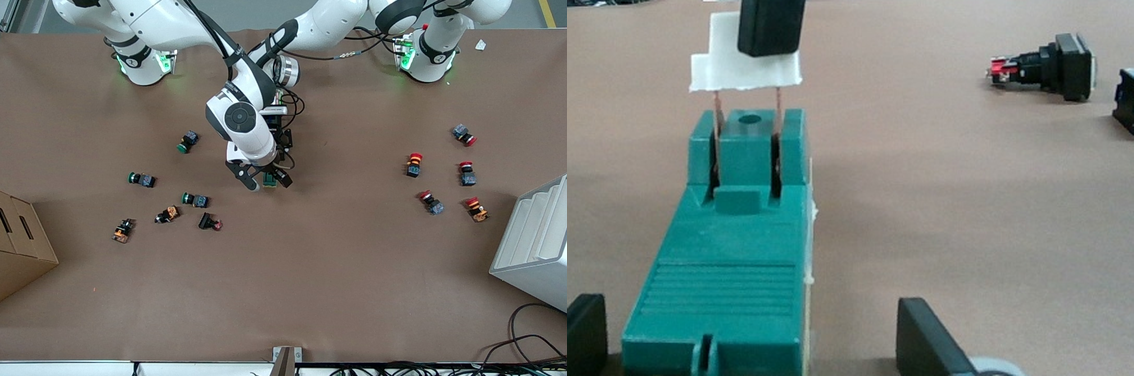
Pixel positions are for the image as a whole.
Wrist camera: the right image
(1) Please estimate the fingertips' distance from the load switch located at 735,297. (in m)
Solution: 0.044 m in a straight line.
